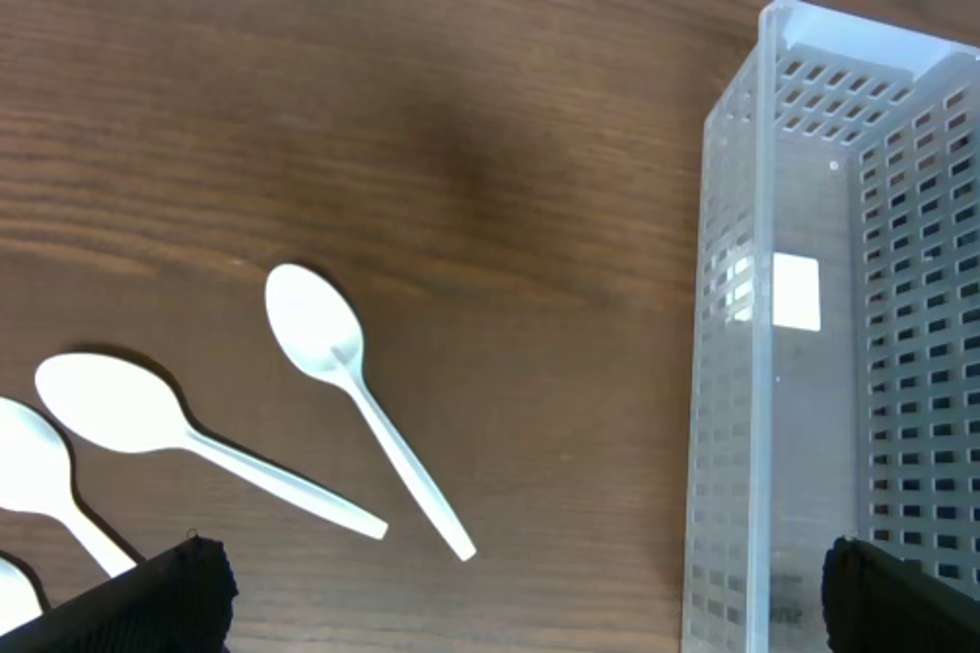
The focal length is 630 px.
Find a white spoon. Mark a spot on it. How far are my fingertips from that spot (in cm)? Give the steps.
Where the fingertips would meet: at (514, 574), depth ≈ 9.5 cm
White spoon: at (314, 321), depth ≈ 31.4 cm
Ahead = object depth - fingertip depth = 31.4 - 9.5 = 21.9 cm
Right of the fingertips ≈ -10.2 cm
Down from the fingertips ≈ -4.8 cm
Straight-line distance = √(ahead² + right² + down²) = √(21.9² + (-10.2)² + (-4.8)²) = 24.6 cm
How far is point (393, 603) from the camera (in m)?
0.300
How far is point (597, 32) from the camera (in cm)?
39.2
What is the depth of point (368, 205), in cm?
33.8
